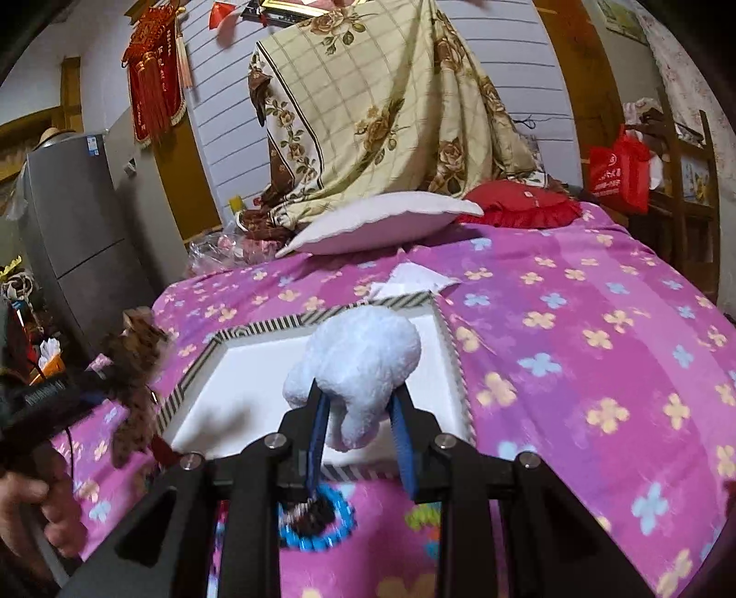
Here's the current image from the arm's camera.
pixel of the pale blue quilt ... pale blue quilt not found
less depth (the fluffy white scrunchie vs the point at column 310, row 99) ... the fluffy white scrunchie
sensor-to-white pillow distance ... 52.2 centimeters
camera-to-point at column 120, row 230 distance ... 109.1 centimeters
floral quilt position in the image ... column 377, row 115
